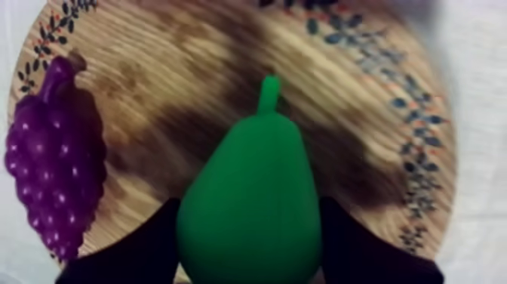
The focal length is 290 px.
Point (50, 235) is 45 mm above the table.
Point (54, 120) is 33 mm above the table.
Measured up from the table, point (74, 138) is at 26 mm.
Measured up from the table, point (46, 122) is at 37 mm.
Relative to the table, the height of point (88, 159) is 20 mm.
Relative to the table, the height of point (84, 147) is 21 mm.
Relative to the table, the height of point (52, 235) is 44 mm.
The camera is 135 mm above the table.
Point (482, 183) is 0 mm above the table.
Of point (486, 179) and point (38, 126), point (486, 179) is lower.
